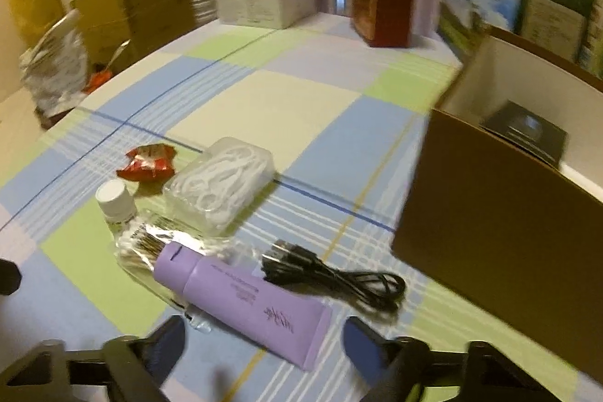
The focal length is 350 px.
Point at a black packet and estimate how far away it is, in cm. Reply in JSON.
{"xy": [525, 130], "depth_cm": 22.7}
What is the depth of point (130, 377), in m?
0.073
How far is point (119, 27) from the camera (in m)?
0.924
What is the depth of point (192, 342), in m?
0.210
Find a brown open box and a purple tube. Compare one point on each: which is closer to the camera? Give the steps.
Brown open box: pixel (508, 243), depth ~ 15.6 cm
Purple tube: pixel (242, 294), depth ~ 19.8 cm
Comparison: 15.6 < 19.8
Closer: brown open box
